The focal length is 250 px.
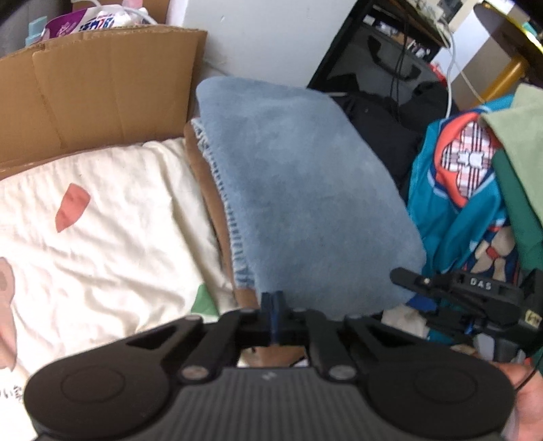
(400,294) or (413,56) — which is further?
(413,56)

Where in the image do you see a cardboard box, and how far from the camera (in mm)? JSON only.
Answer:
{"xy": [95, 91], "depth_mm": 233}

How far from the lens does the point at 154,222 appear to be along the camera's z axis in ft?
0.96

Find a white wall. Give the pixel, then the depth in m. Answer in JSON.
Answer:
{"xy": [265, 37], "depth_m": 0.270}

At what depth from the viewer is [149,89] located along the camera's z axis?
269 mm

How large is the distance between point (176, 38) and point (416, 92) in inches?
21.22

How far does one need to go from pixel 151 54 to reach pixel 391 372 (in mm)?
358

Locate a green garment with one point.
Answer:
[523, 163]

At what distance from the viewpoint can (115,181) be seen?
11.71 inches

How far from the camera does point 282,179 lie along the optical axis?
0.678 ft

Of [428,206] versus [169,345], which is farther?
[428,206]

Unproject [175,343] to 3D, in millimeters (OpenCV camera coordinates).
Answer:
(-30, 34, 70)

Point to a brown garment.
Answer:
(207, 189)

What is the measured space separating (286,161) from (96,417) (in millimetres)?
221

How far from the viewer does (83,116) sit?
10.16 inches

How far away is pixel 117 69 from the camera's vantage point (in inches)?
8.70

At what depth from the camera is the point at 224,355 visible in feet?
0.23

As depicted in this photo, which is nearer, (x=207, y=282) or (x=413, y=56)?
(x=207, y=282)

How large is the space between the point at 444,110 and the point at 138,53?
554mm

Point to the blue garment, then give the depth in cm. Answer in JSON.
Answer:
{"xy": [305, 189], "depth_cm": 21.3}

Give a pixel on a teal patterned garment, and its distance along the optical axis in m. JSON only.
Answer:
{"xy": [455, 203], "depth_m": 0.285}

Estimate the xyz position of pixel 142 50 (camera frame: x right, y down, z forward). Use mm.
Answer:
(-155, -227, 211)

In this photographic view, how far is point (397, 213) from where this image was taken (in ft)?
0.88
